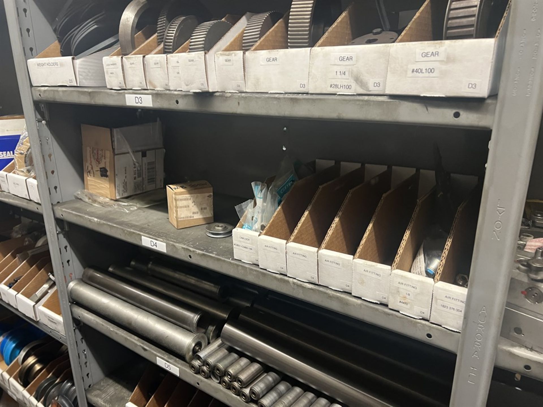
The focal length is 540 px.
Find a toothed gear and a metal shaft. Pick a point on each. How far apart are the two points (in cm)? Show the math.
Toothed gear: at (208, 35), depth ≈ 87.5 cm
Metal shaft: at (137, 319), depth ≈ 113.0 cm
Difference in the image plane ≈ 55.1 cm
Depth difference = 113.0 − 87.5 = 25.5 cm
Distance = √(difference in the image plane² + depth difference²) = √(55.1² + 25.5²) = 60.7 cm
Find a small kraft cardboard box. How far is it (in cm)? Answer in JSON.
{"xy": [123, 159], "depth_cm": 120.4}
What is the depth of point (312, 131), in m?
1.078
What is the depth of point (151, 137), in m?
1.255
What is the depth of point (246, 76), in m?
0.812
